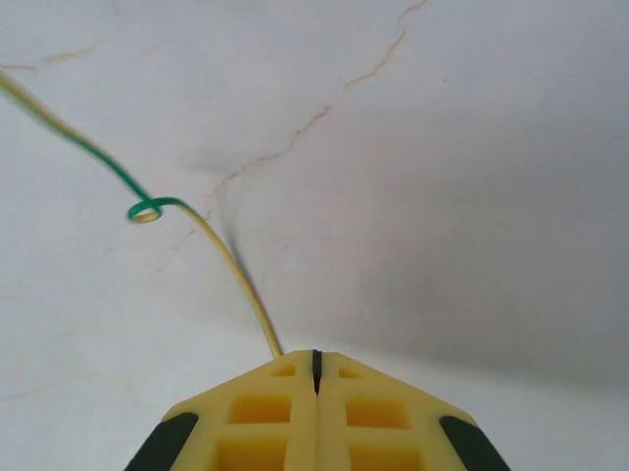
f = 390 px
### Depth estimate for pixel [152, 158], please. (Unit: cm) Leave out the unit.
16.9

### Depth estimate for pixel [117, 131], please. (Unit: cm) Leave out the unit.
17.5

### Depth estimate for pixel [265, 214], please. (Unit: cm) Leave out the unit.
15.5

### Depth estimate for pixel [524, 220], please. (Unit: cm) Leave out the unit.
13.6

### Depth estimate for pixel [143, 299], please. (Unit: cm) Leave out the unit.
16.2

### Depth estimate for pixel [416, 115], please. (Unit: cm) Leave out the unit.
14.8

